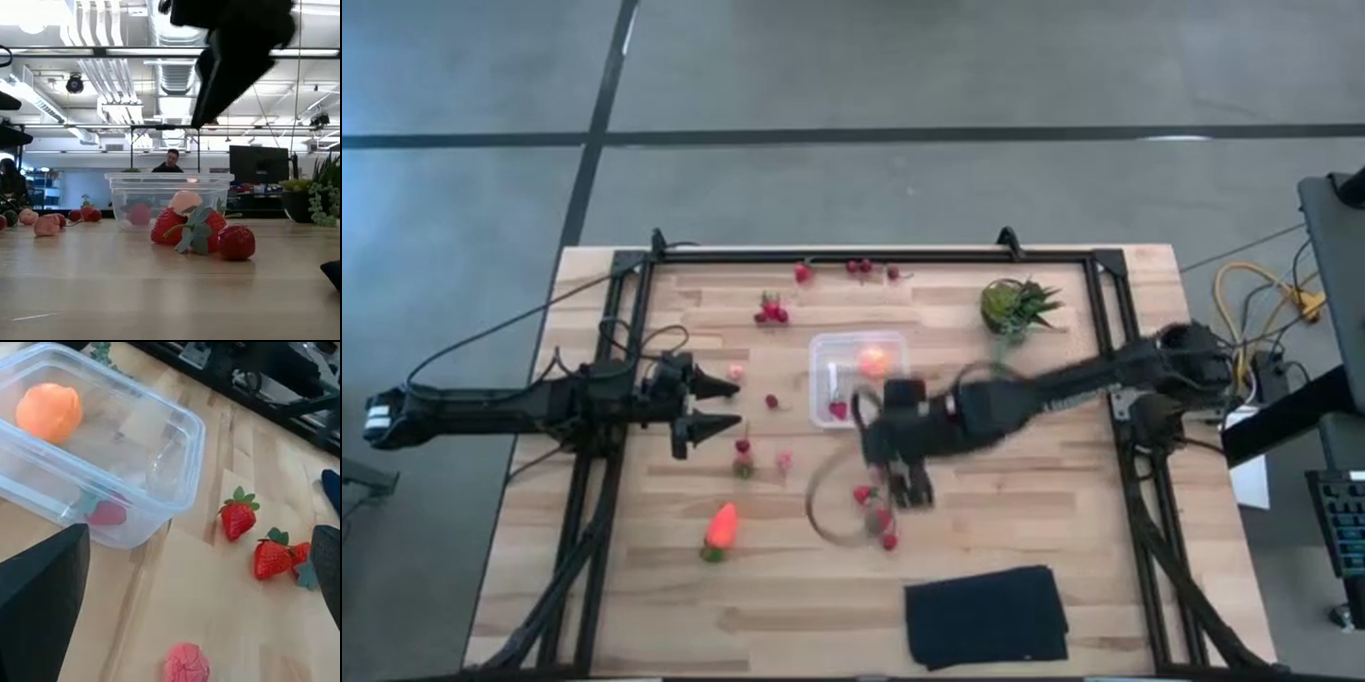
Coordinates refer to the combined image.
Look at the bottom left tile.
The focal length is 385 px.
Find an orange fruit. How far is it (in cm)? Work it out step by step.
Location: (47, 412)
Opposite edges: (22, 399), (80, 422)
Apparent size = sqrt((80 - 22)^2 + (422 - 399)^2) = 62 px
Physical size: about 5.2 cm
Depth = focal length * physical size / apparent size = 385 * 5.2 / 62 = 32.3 cm
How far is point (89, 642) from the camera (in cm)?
21.6
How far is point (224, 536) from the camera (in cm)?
35.6
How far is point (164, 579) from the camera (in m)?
0.280
